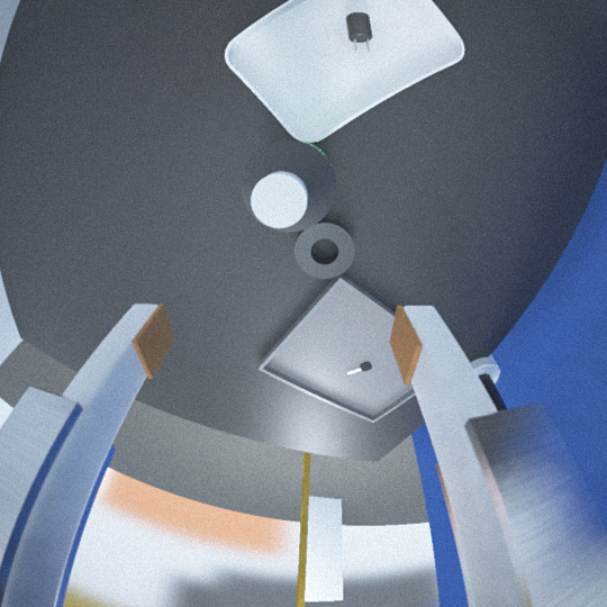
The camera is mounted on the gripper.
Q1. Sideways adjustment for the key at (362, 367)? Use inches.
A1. 3.9 inches to the right

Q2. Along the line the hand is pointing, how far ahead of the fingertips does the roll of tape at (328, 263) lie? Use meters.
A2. Approximately 0.221 meters

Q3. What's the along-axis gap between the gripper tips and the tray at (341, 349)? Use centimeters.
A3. Approximately 24.0 centimeters

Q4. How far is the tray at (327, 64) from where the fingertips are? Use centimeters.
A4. Approximately 27.9 centimeters

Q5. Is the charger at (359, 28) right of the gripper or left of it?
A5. Right

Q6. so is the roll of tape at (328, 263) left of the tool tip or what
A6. No

